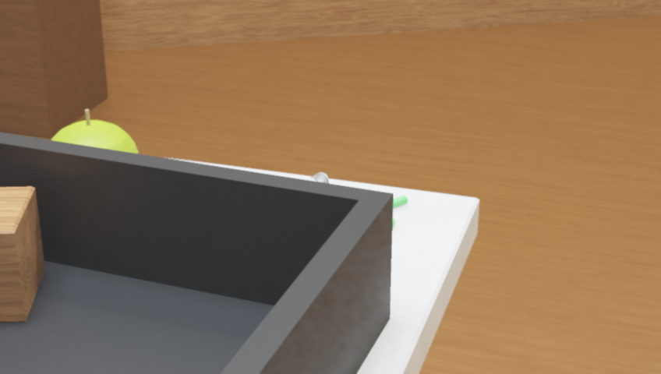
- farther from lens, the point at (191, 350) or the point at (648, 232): The point at (648, 232).
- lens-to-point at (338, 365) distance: 0.5 m.
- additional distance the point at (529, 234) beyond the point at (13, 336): 2.1 m.
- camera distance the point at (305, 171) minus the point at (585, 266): 0.5 m.
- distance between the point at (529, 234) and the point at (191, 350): 2.2 m.
